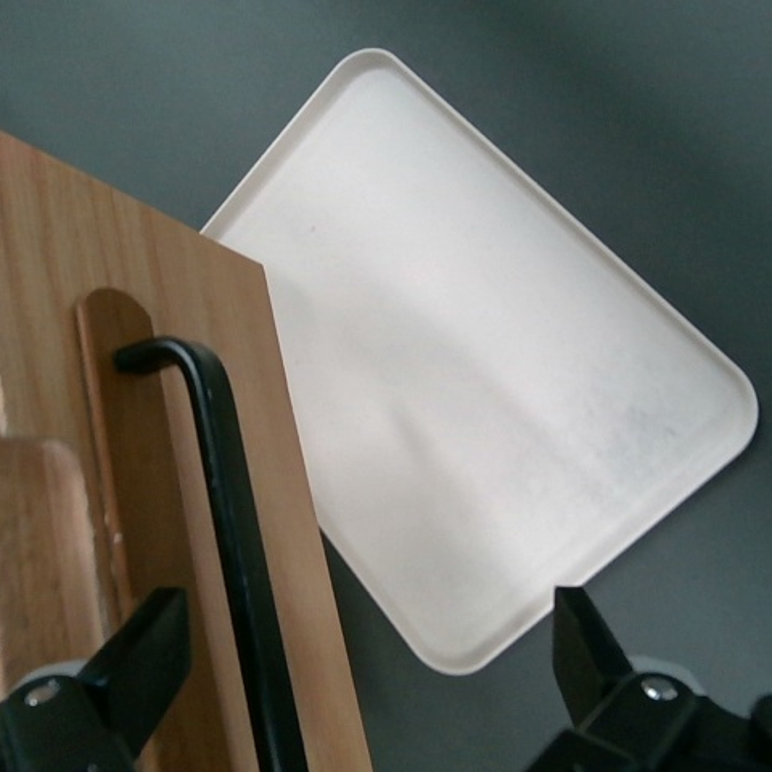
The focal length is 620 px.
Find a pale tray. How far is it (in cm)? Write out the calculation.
Location: (509, 406)
Edge pixels: (245, 179), (618, 552)
Apparent size = sqrt((618 - 245)^2 + (552 - 179)^2) = 528 px
Actual size: about 37.7 cm
Depth = focal length * actual size / apparent size = 620 * 37.7 / 528 = 44.3 cm
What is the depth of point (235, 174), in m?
0.490
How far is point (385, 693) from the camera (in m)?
0.427
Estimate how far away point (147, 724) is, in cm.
12.0
